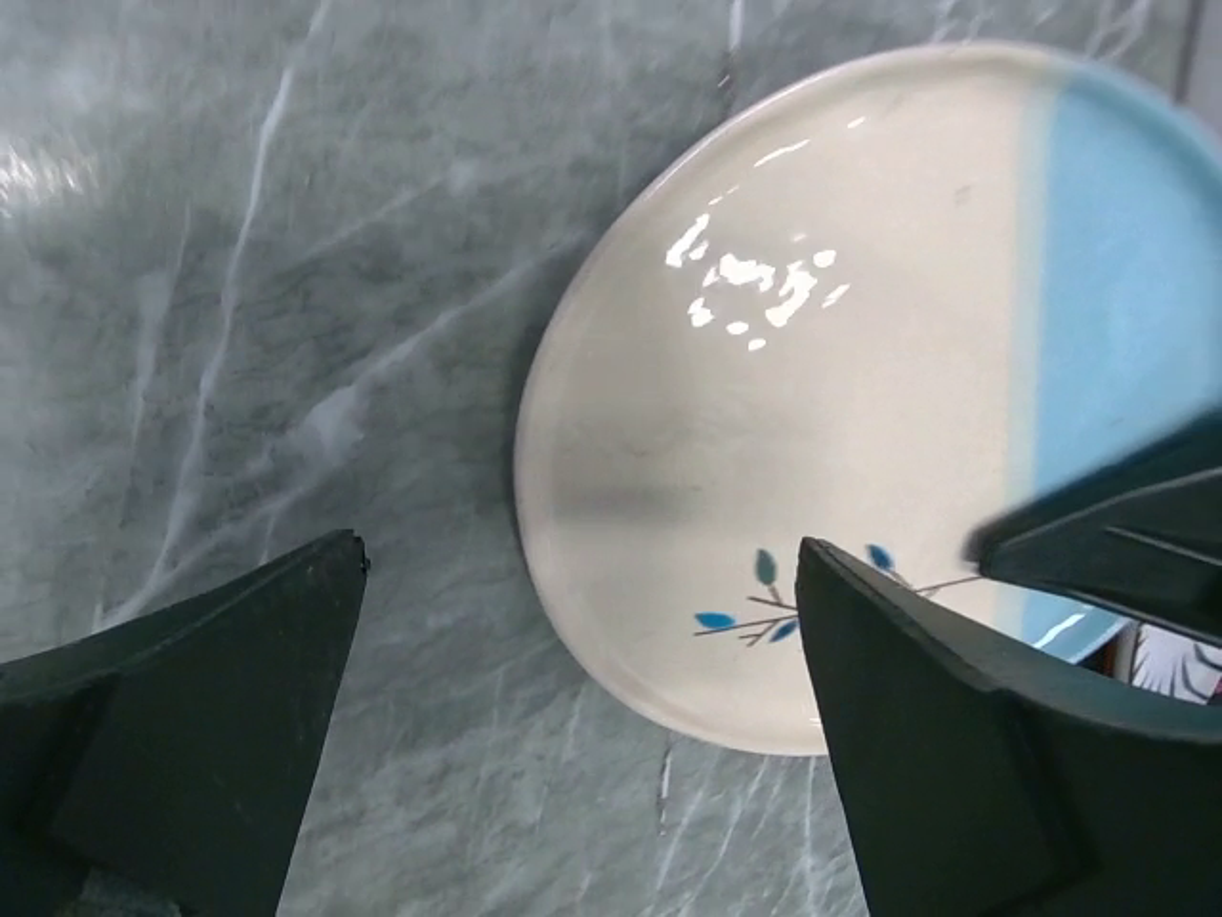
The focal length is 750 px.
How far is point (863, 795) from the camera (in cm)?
10.9
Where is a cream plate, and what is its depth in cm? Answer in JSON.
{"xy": [923, 291], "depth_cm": 18.8}
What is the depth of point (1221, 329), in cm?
20.1
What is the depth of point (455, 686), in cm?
20.9
